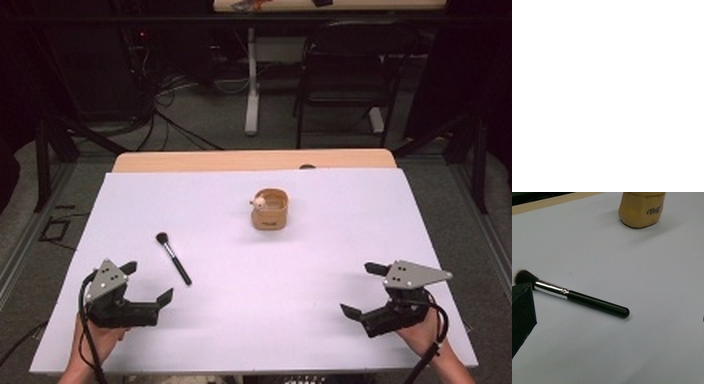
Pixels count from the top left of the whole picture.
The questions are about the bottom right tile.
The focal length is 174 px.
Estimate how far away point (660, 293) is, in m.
0.217
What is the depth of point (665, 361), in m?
0.158
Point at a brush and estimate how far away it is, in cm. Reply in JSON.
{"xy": [574, 296], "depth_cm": 19.9}
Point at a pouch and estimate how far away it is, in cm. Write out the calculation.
Location: (641, 209)
Edges: (618, 210), (662, 210)
Span in the image = 662 - 618 = 44 px
Actual span ~ 8.0 cm
Depth = focal length * actual span / span in the image = 174 * 8.0 / 44 = 31.6 cm
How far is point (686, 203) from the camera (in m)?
0.425
